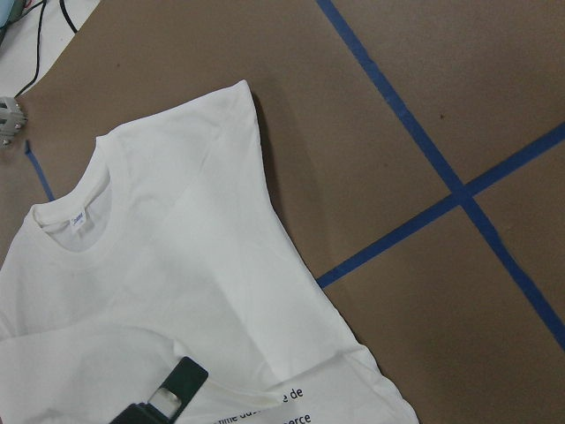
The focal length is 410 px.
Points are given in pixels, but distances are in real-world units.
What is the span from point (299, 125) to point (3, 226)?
46.5cm

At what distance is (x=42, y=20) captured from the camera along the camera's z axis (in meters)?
0.676

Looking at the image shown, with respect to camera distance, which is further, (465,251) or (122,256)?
(122,256)

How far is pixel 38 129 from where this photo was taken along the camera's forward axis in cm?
52.4

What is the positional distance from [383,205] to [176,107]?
236 mm

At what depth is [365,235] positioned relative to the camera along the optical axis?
0.339 m

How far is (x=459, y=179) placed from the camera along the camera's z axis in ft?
1.004

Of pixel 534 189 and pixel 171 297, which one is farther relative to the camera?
pixel 171 297

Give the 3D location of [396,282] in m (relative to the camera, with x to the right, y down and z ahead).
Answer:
(0.091, 0.058, 0.329)

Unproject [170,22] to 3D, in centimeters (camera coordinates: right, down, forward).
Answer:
(-11.7, -19.6, 42.5)

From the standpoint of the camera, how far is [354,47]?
1.111ft

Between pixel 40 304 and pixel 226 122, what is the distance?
0.369m

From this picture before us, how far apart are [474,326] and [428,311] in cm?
3.3

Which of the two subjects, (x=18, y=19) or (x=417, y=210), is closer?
(x=417, y=210)

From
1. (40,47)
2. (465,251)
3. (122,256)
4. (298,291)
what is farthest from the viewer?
(40,47)

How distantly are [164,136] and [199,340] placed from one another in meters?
0.215

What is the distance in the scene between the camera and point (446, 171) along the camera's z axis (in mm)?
310

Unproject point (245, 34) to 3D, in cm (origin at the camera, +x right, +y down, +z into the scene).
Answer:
(-3.6, -16.6, 38.4)

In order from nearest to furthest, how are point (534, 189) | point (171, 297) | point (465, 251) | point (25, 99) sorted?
point (534, 189) → point (465, 251) → point (171, 297) → point (25, 99)

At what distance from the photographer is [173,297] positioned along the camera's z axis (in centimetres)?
43.1

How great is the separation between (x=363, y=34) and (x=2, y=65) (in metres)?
0.706

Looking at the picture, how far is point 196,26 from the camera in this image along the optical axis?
16.12 inches

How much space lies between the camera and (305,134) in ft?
1.182
